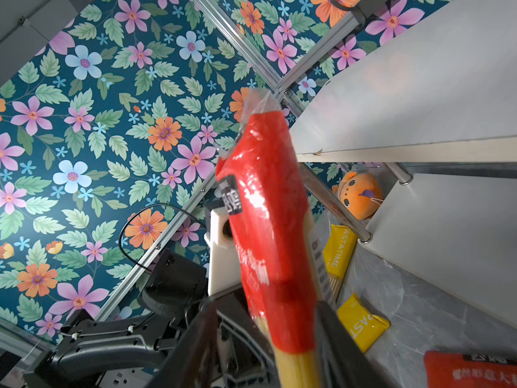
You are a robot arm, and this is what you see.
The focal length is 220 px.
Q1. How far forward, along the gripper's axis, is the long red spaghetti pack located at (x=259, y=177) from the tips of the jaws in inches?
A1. Roughly 0.8 in.

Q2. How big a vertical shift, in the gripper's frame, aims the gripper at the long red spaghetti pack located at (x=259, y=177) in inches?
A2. Up by 2.0 in.

